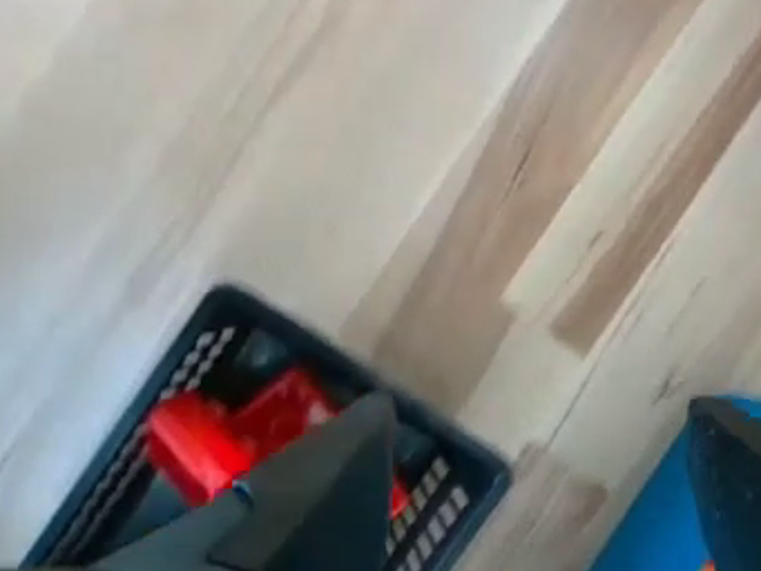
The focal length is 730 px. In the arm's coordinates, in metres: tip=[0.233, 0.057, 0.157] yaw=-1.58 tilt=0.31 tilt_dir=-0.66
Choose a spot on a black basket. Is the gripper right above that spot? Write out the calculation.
Black basket: pixel (251, 436)
Spot straight below the gripper: (430, 310)
Gap right in the picture ≈ -0.066 m
Gap up in the picture ≈ -0.041 m
Picture right, in the arm's axes = (cos(yaw), sin(yaw)) = (cos(-1.58), sin(-1.58)) = (-0.009, -1.000)
Picture up, in the arm's axes = (-sin(yaw), cos(yaw)) = (1.000, -0.009)
Move = gap right × picture right + gap up × picture up = -0.066 × (-0.009, -1.000) + (-0.041) × (1.000, -0.009) = (-0.040, 0.066) m
Target = tip + move = (0.233, 0.057) + (-0.040, 0.066) = (0.193, 0.123) m
Distance to move = √((-0.040)² + 0.066²) = 0.077 m
Lined up (within 0.02 m)? 0.077 ≥ 0.02, so no
